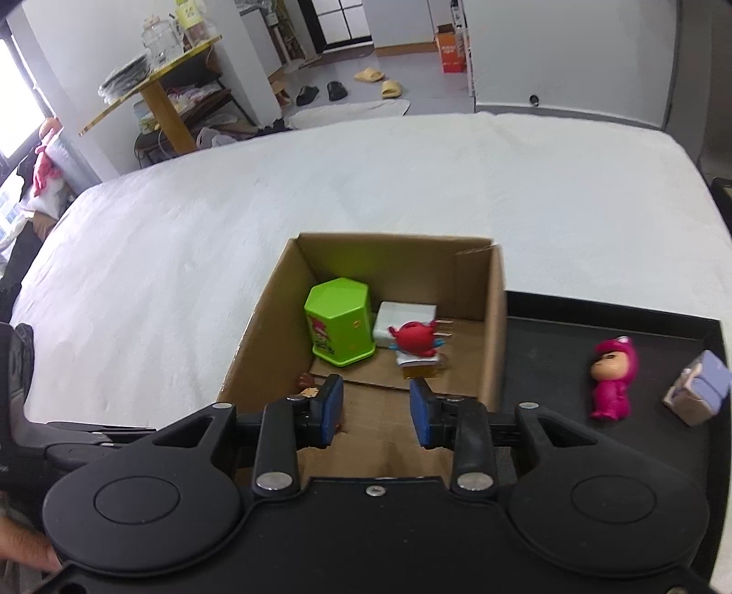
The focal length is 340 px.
Along the viewing direction, how far away is the spot at pixel (273, 53)?
[a] 379.2 cm [b] 210.4 cm [c] 683.3 cm [d] 116.8 cm
[b] 210.4 cm

Find the distance between the spot at pixel (273, 53) and the spot at pixel (307, 373).
[a] 287.8 cm [b] 190.3 cm [c] 435.2 cm
[a] 287.8 cm

Find the distance between the spot at pixel (639, 147) and the camera.
[a] 35.9 cm [b] 16.3 cm [c] 3.4 cm [d] 7.4 cm
[a] 35.9 cm

Find the real distance, not the image one, between the spot at pixel (623, 99) and the spot at pixel (180, 75).
[a] 67.7 cm [b] 191.0 cm [c] 135.2 cm [d] 95.7 cm
[b] 191.0 cm

i need the depth for the spot at pixel (307, 373)
[a] 9.4 cm [b] 18.9 cm [c] 26.8 cm [d] 13.3 cm
[c] 26.8 cm

Is the spot at pixel (623, 99) located more distant from the camera compared to the spot at pixel (363, 85)?
[a] No [b] Yes
[a] No

What is the direct line distance between the spot at pixel (482, 60) and the spot at pixel (639, 147)?
[a] 64.5 cm [b] 25.2 cm [c] 40.3 cm [d] 103.2 cm
[d] 103.2 cm

What's the z-distance of the spot at pixel (180, 75) from the camera?
[a] 108.2 cm [b] 22.9 cm [c] 49.8 cm [d] 235.1 cm
[a] 108.2 cm

